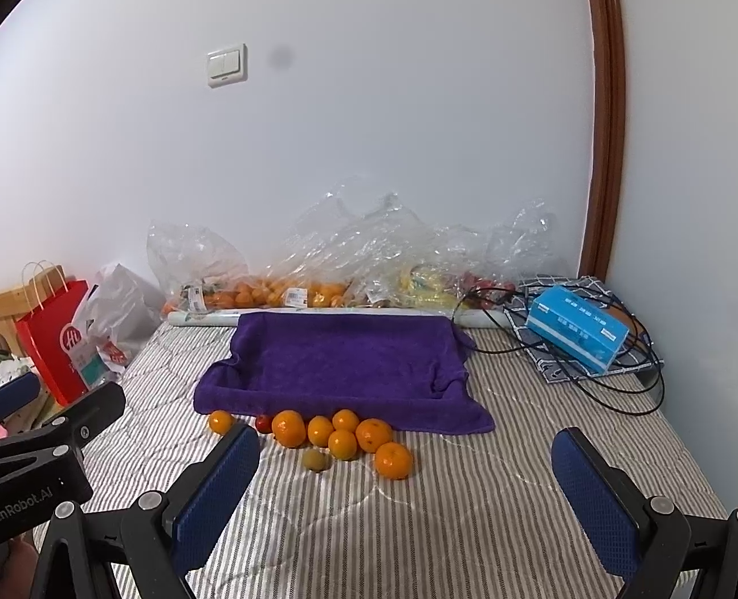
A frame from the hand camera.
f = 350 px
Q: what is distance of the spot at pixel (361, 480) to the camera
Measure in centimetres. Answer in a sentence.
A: The distance from the camera to the spot at pixel (361, 480) is 34.0 centimetres.
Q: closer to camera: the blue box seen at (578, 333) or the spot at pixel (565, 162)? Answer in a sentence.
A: In the comparison between the blue box seen at (578, 333) and the spot at pixel (565, 162), the closer to the camera is the blue box seen at (578, 333).
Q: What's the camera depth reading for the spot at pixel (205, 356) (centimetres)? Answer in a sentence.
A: The image puts the spot at pixel (205, 356) at a depth of 56.6 centimetres.
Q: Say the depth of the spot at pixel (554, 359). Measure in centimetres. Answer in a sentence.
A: The image puts the spot at pixel (554, 359) at a depth of 47.7 centimetres.
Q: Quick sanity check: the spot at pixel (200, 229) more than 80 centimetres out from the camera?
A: No
